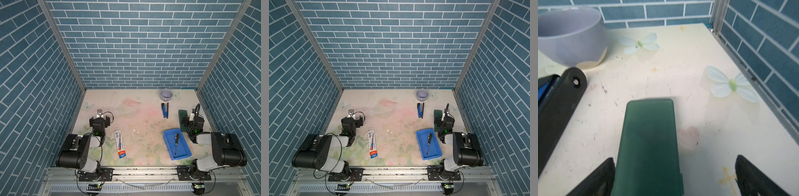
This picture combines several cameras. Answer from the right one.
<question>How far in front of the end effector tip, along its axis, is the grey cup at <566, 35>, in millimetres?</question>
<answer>About 137 millimeters.</answer>
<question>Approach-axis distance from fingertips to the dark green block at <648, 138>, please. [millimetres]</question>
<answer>About 46 millimeters.</answer>
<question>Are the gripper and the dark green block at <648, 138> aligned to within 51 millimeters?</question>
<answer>Yes.</answer>
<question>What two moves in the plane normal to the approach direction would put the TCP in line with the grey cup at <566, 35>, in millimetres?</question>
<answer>Left by 156 millimeters, up by 76 millimeters.</answer>
